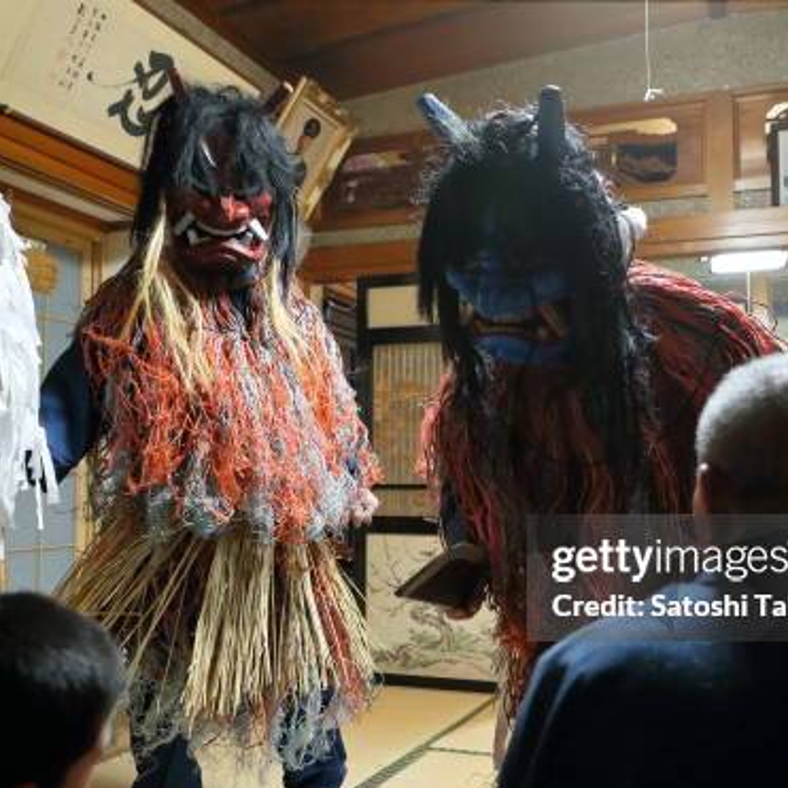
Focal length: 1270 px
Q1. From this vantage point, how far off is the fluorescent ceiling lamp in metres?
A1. 4.46 m

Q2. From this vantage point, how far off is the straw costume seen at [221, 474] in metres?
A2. 2.74 m

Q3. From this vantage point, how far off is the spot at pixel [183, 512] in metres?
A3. 2.73 m

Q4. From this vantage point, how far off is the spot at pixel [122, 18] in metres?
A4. 3.69 m

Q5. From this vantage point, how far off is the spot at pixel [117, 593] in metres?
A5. 2.78 m

